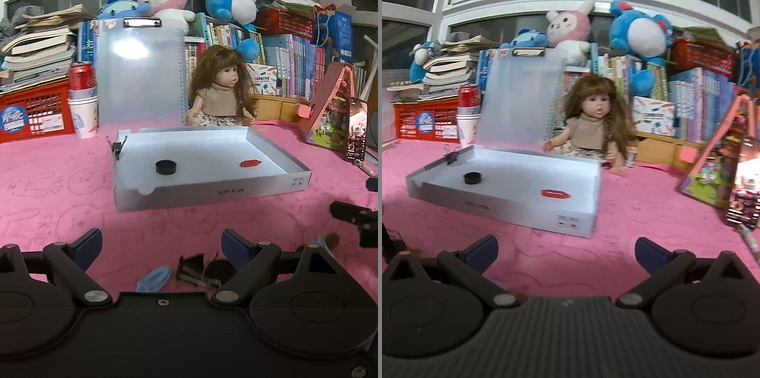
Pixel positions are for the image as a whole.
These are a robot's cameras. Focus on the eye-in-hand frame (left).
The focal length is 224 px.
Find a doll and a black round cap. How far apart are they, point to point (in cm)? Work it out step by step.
Doll: at (221, 91), depth ≈ 52.7 cm
Black round cap: at (165, 166), depth ≈ 35.4 cm
Difference in the image plane ≈ 25.0 cm
Depth difference = 52.7 − 35.4 = 17.3 cm
Straight-line distance = √(difference in the image plane² + depth difference²) = √(25.0² + 17.3²) = 30.4 cm
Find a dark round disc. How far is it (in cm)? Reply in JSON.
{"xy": [220, 270], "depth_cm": 18.7}
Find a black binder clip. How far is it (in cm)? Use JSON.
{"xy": [194, 270], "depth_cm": 18.0}
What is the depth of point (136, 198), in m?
0.265
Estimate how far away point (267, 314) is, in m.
0.048
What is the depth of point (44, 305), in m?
0.050
